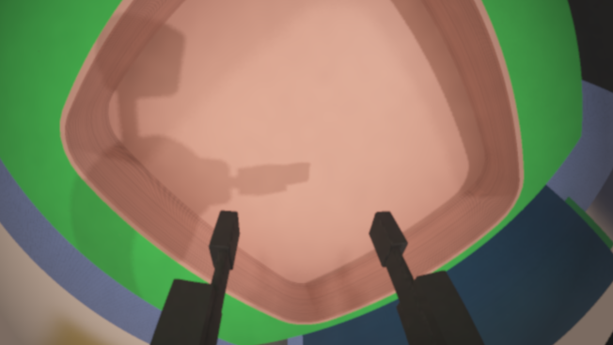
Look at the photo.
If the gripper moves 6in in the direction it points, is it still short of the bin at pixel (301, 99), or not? No
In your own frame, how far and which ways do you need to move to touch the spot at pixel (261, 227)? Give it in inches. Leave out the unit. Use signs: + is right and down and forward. [-1.2, +2.6, +2.8]
